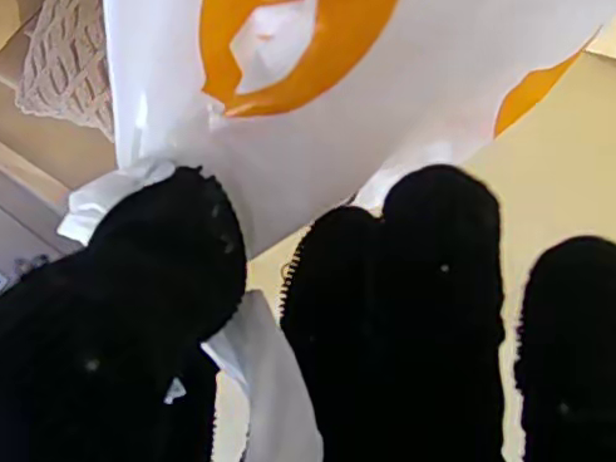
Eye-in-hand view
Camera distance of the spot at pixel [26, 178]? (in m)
Maybe 0.490 meters.
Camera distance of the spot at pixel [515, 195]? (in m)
Maybe 0.416 meters.
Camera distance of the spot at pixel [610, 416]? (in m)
Maybe 0.113 meters.
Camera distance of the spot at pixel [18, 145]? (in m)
Maybe 0.508 meters.
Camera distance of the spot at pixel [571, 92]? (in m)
Maybe 0.441 meters.
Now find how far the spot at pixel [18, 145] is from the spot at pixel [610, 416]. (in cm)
It comes to 48.8 centimeters.
